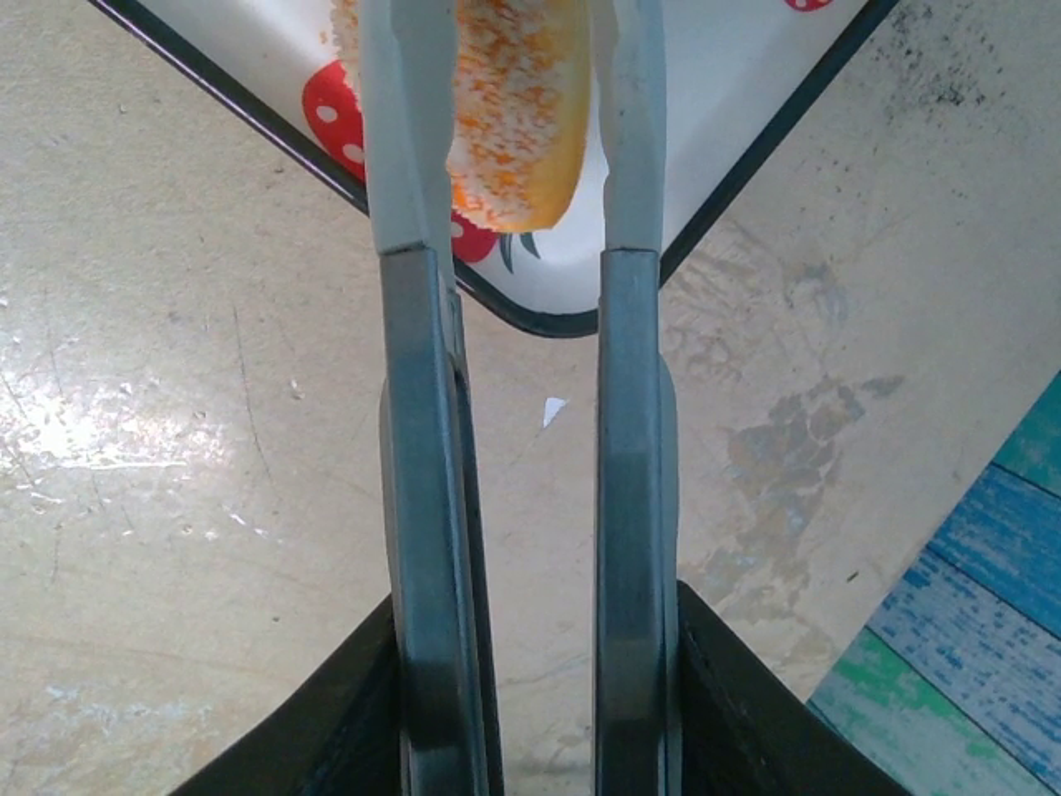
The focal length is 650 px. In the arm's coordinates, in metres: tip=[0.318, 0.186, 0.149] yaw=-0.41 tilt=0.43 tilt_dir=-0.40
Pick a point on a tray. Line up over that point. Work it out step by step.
Tray: at (730, 67)
Going straight down, the gripper lands at: (540, 615)
Gap right in the picture ~ 0.135 m
Gap up in the picture ~ 0.070 m
Picture right, in the arm's axes = (cos(yaw), sin(yaw)) = (cos(-0.41), sin(-0.41)) = (0.917, -0.399)
Picture up, in the arm's axes = (-sin(yaw), cos(yaw)) = (0.399, 0.917)
Move = gap right * picture right + gap up * picture up = 0.135 * (0.917, -0.399) + 0.070 * (0.399, 0.917) = (0.152, 0.010) m
Goal = tip + move = (0.318, 0.186) + (0.152, 0.010) = (0.470, 0.196) m
Length of the move = sqrt(0.152**2 + 0.010**2) = 0.152 m
Lined up already (within 0.02 m)? 0.152 >= 0.02, so no
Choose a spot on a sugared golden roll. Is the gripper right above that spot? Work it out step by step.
Sugared golden roll: at (518, 116)
Going straight down, the gripper lands at: (540, 615)
Gap right in the picture ~ 0.033 m, ignoring height (the point only appears left of the landing spot because of the viewpoint)
Gap up in the picture ~ 0.061 m
Picture right, in the arm's axes = (cos(yaw), sin(yaw)) = (cos(-0.41), sin(-0.41)) = (0.917, -0.399)
Picture up, in the arm's axes = (-sin(yaw), cos(yaw)) = (0.399, 0.917)
Move = gap right * picture right + gap up * picture up = 0.033 * (0.917, -0.399) + 0.061 * (0.399, 0.917) = (0.055, 0.043) m
Goal = tip + move = (0.318, 0.186) + (0.055, 0.043) = (0.373, 0.229) m
Length of the move = sqrt(0.055**2 + 0.043**2) = 0.070 m
Lined up (within 0.02 m)? 0.070 >= 0.02, so no
